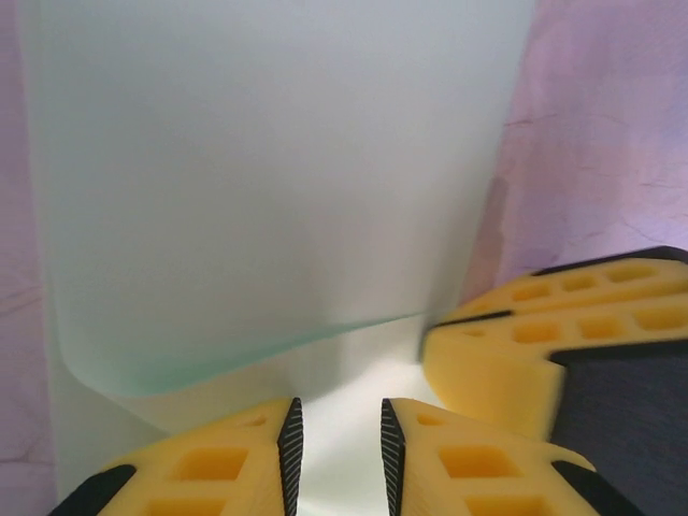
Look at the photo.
Depth estimate for the spot at pixel (x=608, y=442), please. Measure in centimeters. Answer in JSON.
Answer: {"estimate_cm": 8.0}
Depth estimate for the spot at pixel (x=274, y=495), please. Measure in centimeters. Answer in JSON.
Answer: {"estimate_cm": 6.8}
Depth estimate for the spot at pixel (x=348, y=436), please. Measure in centimeters. Answer in JSON.
Answer: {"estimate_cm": 11.0}
Depth estimate for the spot at pixel (x=458, y=203), please. Measure in centimeters. Answer in JSON.
Answer: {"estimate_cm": 10.7}
Depth estimate for the spot at pixel (x=104, y=174), please. Measure in centimeters. Answer in JSON.
Answer: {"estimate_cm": 6.0}
Depth estimate for the spot at pixel (x=440, y=59), please. Measure in centimeters. Answer in JSON.
Answer: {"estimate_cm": 8.9}
